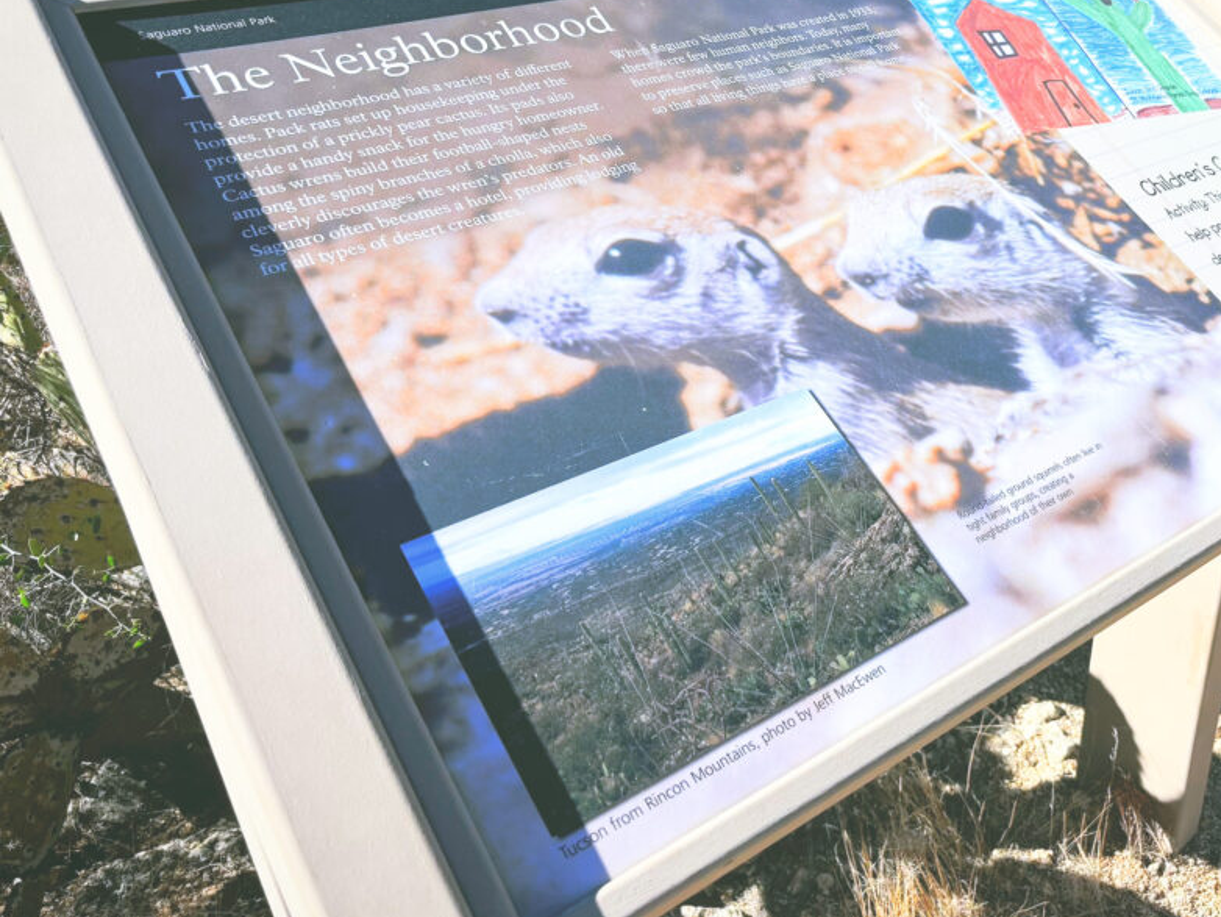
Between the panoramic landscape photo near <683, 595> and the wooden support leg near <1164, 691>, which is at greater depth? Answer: wooden support leg
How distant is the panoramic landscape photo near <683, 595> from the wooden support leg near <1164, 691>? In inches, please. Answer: 35.2
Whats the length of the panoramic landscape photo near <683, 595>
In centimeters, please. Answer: 31.2
